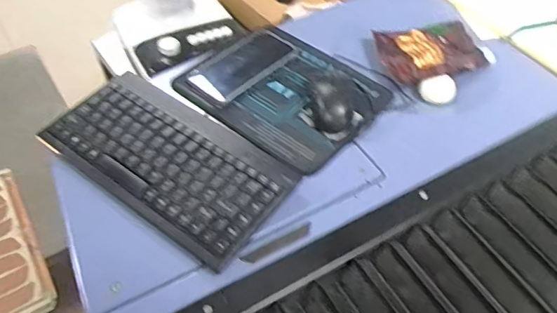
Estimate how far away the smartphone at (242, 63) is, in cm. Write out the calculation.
Opposite edges: (203, 91), (280, 38)
True size across the line of sight: about 13.6 cm
Size in the image = sqrt((280 - 203)^2 + (91 - 38)^2) = 93 px
Focal length: about 470 px
Depth = focal length * true size / size in the image = 470 * 13.6 / 93 = 68.7 cm
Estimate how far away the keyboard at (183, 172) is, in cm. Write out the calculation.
Opposite edges: (86, 97), (259, 225)
True size across the line of sight: about 25.3 cm
Size in the image = sqrt((259 - 86)^2 + (225 - 97)^2) = 215 px
Depth = focal length * true size / size in the image = 470 * 25.3 / 215 = 55.3 cm
